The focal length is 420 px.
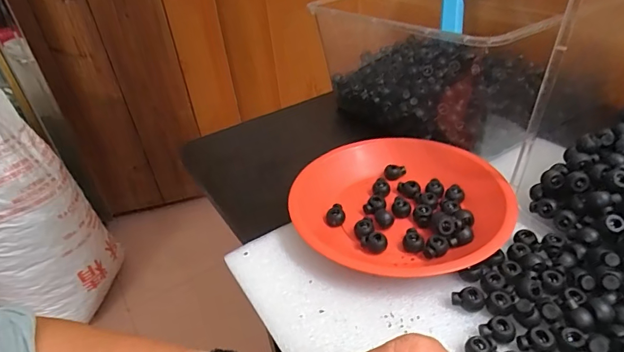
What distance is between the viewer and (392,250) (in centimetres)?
35.7

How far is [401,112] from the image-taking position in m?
0.499

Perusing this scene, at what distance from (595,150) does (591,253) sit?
0.098 m

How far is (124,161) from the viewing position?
60.74 inches

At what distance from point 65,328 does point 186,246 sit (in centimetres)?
124.2

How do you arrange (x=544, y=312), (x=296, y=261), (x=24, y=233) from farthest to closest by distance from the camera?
(x=24, y=233), (x=296, y=261), (x=544, y=312)

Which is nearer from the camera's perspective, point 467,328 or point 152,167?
point 467,328

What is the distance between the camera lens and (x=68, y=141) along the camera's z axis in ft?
4.733

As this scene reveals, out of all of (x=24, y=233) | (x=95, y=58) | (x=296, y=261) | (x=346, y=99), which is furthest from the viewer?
(x=95, y=58)

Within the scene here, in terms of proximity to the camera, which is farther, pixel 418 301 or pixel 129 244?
pixel 129 244

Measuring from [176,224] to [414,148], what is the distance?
50.38 inches

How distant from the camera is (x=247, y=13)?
1.382 m

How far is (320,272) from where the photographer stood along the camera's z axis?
1.138 feet

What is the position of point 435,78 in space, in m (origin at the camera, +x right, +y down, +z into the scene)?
(0.151, -0.119, 0.513)

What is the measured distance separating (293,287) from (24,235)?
952 millimetres

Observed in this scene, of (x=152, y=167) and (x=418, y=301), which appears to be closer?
(x=418, y=301)

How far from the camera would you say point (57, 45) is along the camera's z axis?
1.207 meters

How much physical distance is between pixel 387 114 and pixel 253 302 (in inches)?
11.64

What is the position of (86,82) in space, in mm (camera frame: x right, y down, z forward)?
(-704, -291, 1315)

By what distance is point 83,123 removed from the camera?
143.5 centimetres

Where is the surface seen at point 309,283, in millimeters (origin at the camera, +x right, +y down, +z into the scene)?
(-2, 86, 340)

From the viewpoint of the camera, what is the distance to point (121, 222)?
154.9cm

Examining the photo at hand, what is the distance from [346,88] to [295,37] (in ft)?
2.310
